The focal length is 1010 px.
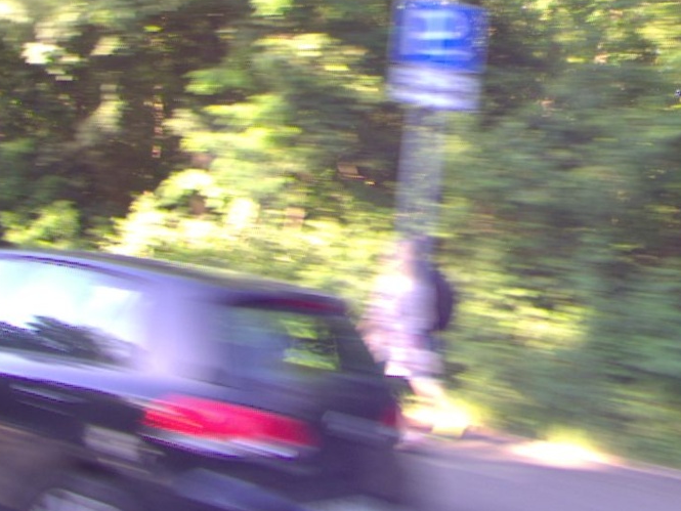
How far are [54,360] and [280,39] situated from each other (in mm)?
9269

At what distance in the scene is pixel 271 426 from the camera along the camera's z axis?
4.10 meters

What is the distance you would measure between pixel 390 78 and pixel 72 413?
11.0 metres

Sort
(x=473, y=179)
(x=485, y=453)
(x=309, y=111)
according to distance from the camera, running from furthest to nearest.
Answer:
(x=309, y=111), (x=473, y=179), (x=485, y=453)

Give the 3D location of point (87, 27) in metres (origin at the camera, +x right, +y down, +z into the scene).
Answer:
(-3.27, -2.87, 13.98)

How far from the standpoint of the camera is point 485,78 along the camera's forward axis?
14.1m

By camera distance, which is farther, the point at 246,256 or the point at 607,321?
the point at 246,256

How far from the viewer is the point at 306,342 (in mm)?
4771

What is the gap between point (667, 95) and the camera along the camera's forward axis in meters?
11.6

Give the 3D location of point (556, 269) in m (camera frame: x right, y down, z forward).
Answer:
(2.43, 0.15, 11.10)

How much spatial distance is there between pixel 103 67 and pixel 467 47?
8777mm

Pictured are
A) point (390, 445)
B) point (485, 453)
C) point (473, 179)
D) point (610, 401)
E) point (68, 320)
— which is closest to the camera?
point (390, 445)

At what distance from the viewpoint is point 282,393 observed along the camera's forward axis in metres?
4.10

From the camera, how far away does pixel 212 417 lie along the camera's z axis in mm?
4089

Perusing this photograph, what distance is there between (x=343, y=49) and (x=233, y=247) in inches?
138

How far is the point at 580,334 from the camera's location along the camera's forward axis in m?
10.4

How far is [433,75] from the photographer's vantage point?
652 cm

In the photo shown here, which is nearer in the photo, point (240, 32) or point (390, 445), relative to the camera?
point (390, 445)

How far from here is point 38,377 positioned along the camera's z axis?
4.43 m

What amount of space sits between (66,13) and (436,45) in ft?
25.1

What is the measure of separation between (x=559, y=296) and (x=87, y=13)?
672 centimetres

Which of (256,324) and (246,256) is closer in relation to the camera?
(256,324)

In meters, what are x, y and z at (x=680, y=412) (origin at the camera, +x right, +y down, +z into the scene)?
(3.12, 1.38, 8.92)
